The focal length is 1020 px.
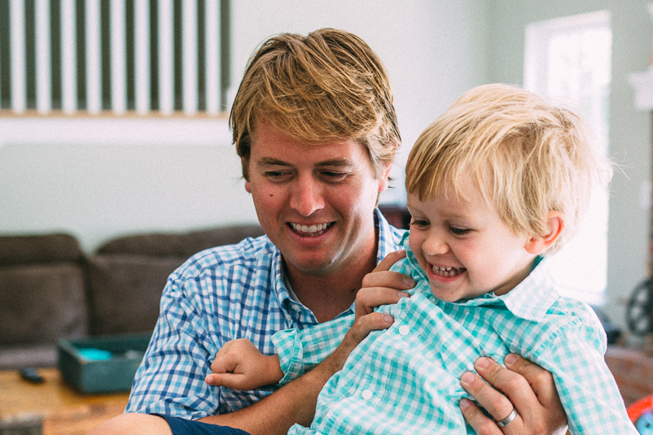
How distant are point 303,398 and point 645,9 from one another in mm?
4546

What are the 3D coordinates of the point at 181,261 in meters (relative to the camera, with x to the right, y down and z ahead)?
(-0.79, 0.24, 5.62)

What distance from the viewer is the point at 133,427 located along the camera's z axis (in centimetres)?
95

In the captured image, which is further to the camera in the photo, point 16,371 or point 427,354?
point 16,371

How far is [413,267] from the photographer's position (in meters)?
1.21

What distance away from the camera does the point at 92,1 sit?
18.6ft

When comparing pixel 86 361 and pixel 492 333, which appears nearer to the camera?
pixel 492 333

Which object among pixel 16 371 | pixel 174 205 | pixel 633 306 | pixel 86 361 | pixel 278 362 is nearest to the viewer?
pixel 278 362

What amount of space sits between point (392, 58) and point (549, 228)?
18.4ft

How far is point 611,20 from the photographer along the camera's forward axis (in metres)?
5.51

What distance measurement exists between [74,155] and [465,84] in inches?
101

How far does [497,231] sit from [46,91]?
15.9 ft

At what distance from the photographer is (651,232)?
5.09 metres

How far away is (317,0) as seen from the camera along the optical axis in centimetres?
646

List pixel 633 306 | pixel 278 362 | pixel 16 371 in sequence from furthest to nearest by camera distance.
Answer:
pixel 633 306 → pixel 16 371 → pixel 278 362

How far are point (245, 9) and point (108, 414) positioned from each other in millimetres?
3466

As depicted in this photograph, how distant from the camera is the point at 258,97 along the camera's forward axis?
131cm

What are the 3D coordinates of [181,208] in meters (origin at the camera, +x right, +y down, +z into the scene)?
(-0.85, -0.05, 6.08)

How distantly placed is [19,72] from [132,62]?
2.51 metres

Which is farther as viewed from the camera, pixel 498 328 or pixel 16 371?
pixel 16 371

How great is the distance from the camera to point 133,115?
19.2ft

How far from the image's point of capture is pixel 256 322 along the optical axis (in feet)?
4.68

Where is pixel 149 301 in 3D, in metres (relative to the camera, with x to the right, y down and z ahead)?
(-0.93, 0.44, 5.39)
